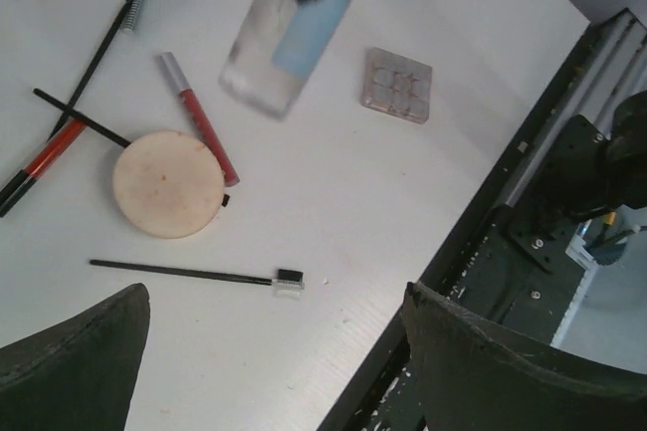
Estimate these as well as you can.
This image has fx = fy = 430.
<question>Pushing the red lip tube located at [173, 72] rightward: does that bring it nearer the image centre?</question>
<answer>yes</answer>
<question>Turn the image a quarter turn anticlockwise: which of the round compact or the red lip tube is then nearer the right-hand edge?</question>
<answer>the round compact</answer>
